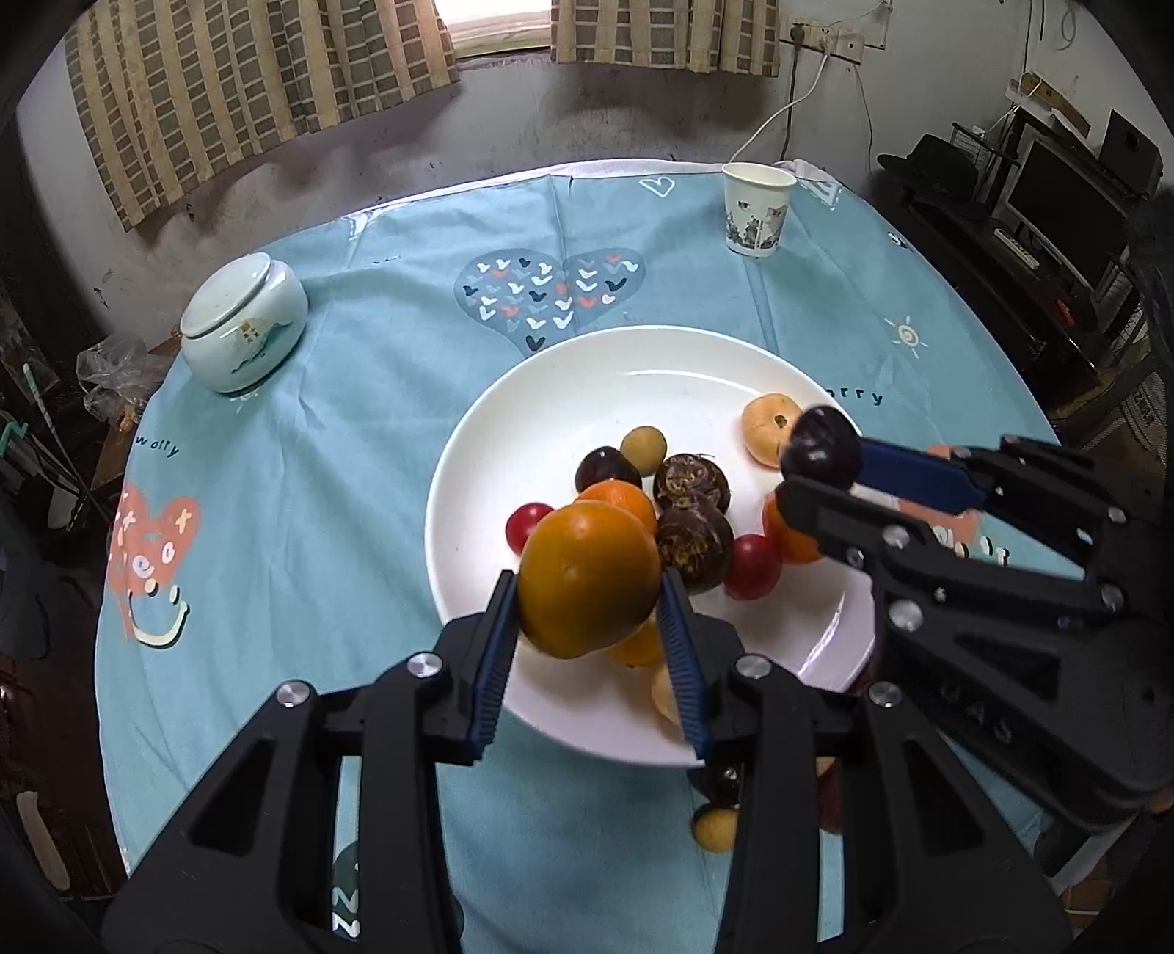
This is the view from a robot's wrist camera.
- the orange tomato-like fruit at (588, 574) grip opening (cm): 3.5
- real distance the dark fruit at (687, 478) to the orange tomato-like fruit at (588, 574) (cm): 14.2
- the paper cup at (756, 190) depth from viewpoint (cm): 32.4
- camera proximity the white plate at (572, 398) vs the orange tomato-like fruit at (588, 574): orange tomato-like fruit
